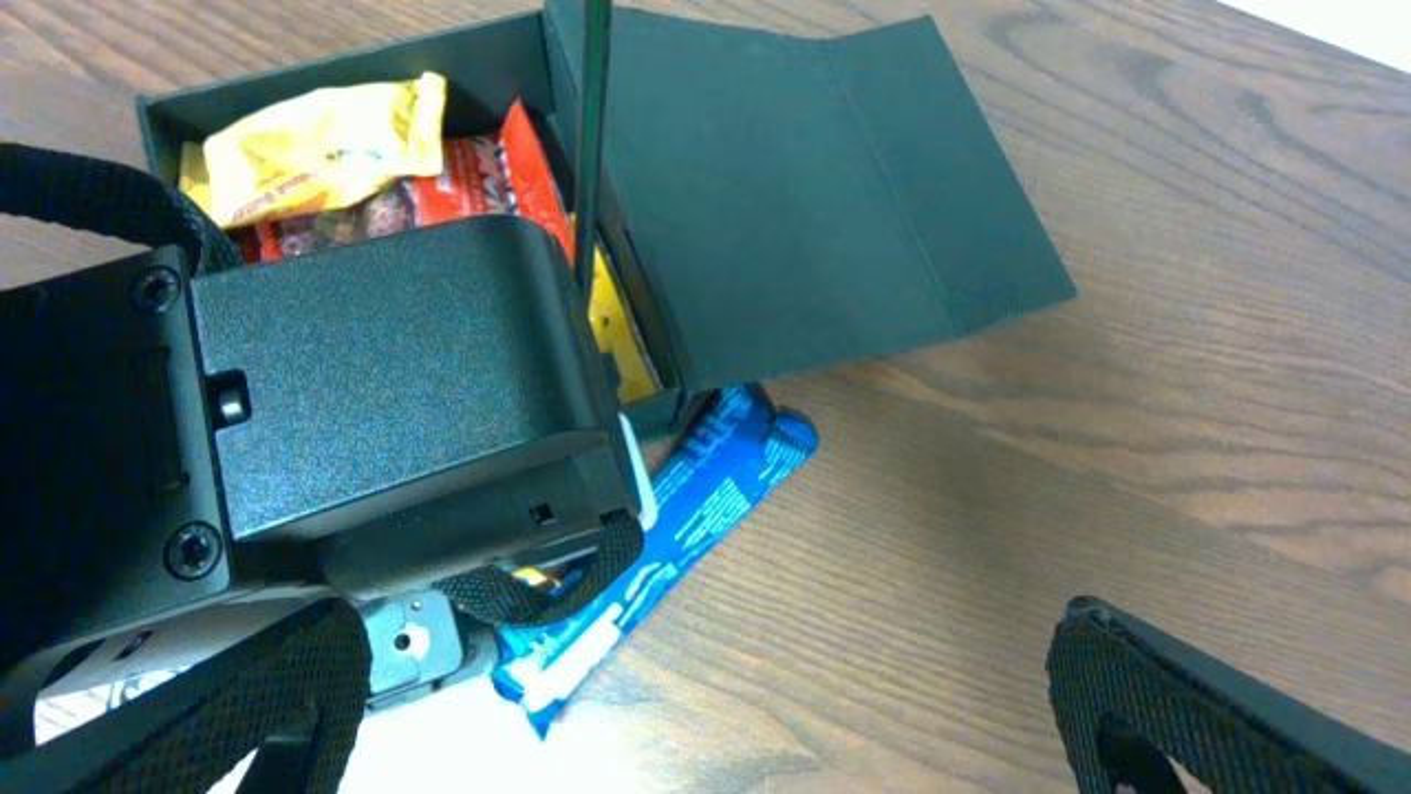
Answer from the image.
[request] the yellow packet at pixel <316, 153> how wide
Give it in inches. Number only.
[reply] 2.0
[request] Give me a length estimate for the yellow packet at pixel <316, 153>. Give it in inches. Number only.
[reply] 4.5
